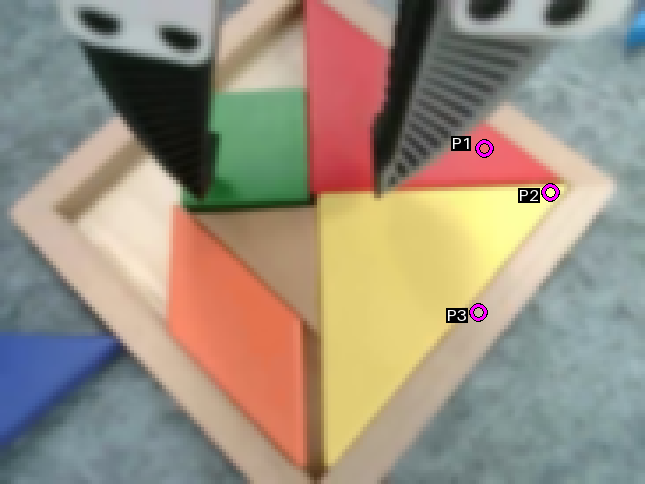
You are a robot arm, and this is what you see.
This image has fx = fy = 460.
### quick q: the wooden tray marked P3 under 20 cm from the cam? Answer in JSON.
{"answer": true}

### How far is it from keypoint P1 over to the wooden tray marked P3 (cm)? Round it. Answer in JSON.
{"answer_cm": 5}

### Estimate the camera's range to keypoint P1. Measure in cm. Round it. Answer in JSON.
{"answer_cm": 13}

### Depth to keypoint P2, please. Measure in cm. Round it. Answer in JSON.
{"answer_cm": 12}

